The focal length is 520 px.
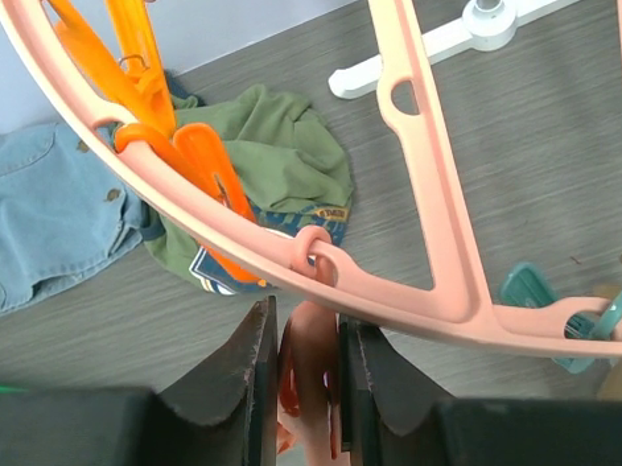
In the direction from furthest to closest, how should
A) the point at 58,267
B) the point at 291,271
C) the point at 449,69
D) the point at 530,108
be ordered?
1. the point at 58,267
2. the point at 449,69
3. the point at 530,108
4. the point at 291,271

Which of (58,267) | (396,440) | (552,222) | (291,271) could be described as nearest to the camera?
(396,440)

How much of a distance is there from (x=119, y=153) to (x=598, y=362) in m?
0.455

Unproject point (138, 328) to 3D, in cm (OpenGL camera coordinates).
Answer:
(-20.3, -11.2, -60.9)

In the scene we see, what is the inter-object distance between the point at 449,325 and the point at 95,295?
608 millimetres

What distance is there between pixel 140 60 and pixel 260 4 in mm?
508

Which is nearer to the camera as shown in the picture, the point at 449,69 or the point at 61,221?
the point at 449,69

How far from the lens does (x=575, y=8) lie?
1.831 ft

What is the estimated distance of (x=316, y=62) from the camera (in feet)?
2.122

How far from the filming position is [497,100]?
1.815 ft

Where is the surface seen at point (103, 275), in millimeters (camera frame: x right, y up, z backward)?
(-258, -53, -650)

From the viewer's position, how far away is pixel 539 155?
1.703ft

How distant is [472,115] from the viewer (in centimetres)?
55.7

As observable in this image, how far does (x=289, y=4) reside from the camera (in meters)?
0.648

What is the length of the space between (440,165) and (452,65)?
505 mm

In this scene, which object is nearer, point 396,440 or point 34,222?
point 396,440

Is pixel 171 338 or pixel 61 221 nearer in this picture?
pixel 171 338

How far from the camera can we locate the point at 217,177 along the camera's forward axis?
0.153 meters

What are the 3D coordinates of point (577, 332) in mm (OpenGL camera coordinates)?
(67, -25, -126)

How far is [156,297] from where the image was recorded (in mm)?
614

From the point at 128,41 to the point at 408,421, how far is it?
0.162 meters

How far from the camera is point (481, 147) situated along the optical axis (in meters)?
0.542

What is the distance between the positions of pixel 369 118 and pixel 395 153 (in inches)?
2.26
